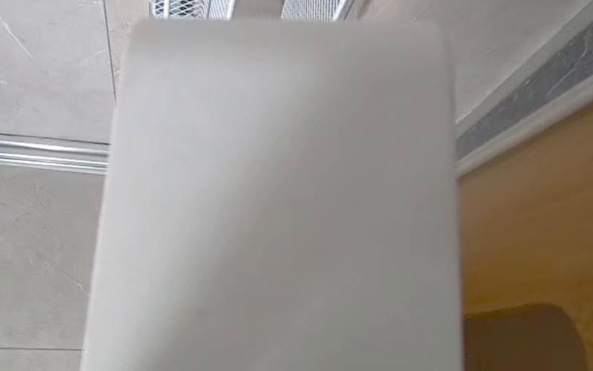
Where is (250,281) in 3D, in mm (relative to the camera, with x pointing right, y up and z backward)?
(-7, -14, -74)

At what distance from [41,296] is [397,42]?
757mm

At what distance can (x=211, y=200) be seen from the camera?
0.256ft

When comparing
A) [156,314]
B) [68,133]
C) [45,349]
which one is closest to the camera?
[156,314]

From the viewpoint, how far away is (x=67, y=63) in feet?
2.009

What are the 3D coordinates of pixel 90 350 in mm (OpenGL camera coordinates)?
(-31, -23, -70)

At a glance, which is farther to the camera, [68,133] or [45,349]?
[68,133]

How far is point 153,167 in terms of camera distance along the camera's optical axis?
0.079 m

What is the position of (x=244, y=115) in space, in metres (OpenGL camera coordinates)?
(-0.009, 0.010, -0.083)

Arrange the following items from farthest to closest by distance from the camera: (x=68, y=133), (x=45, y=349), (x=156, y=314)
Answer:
1. (x=68, y=133)
2. (x=45, y=349)
3. (x=156, y=314)

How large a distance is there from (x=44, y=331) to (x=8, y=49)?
0.363 metres

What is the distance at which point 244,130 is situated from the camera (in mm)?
82

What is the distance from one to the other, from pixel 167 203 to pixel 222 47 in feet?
0.088

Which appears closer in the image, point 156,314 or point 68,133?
point 156,314

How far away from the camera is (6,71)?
619mm

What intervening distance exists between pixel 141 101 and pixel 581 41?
1.827ft

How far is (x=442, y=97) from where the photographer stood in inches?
3.33

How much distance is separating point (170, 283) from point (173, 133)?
0.075 feet

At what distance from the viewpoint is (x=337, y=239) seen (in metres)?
0.077

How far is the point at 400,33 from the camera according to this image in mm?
88

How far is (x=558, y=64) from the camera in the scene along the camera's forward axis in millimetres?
560

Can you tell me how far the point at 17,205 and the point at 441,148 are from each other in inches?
31.73

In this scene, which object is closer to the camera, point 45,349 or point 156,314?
point 156,314
